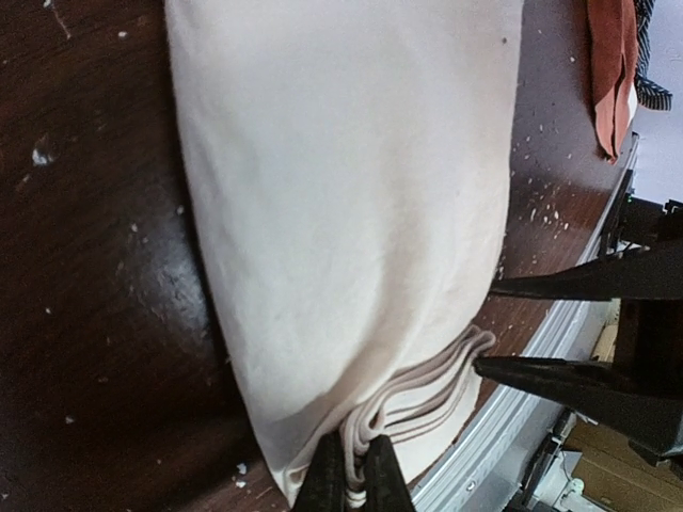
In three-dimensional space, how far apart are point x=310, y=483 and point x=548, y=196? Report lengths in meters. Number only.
0.191
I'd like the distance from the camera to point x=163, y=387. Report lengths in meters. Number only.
0.067
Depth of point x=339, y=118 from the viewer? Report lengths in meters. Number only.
0.068
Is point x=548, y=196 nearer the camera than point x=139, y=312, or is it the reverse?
point x=139, y=312
